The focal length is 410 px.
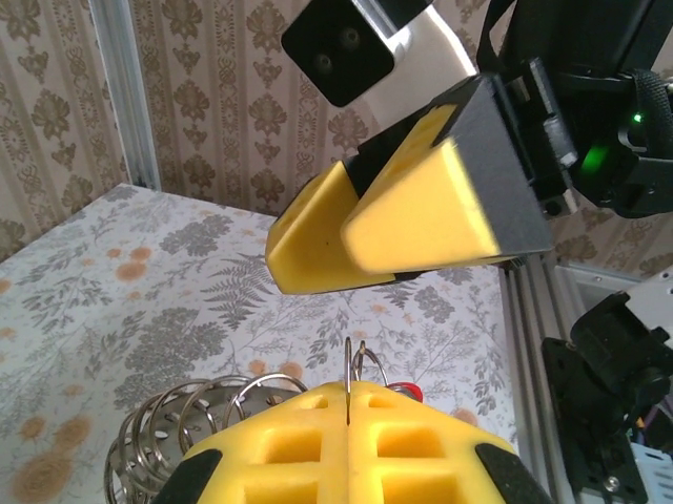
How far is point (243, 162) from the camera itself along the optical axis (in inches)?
29.79

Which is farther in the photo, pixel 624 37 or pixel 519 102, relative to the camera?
pixel 624 37

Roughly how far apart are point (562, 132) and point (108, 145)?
0.775 meters

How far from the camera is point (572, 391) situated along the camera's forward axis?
45.0 centimetres

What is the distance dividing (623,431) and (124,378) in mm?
540

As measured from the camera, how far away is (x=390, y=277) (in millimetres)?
176

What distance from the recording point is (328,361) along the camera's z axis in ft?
1.614

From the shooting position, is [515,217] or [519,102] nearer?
[515,217]

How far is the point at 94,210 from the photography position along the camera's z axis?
27.13 inches

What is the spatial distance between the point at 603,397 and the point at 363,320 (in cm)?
28.0

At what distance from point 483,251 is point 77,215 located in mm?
739

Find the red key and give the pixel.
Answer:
[407,392]

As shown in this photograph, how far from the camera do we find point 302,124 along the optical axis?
685 millimetres

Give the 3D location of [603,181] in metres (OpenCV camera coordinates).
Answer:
(0.144, -0.039, 0.222)

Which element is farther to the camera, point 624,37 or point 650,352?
point 650,352

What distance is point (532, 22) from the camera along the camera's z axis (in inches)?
7.56

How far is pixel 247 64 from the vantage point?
649 millimetres

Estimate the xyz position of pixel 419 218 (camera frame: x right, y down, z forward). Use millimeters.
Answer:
(21, -9, 110)
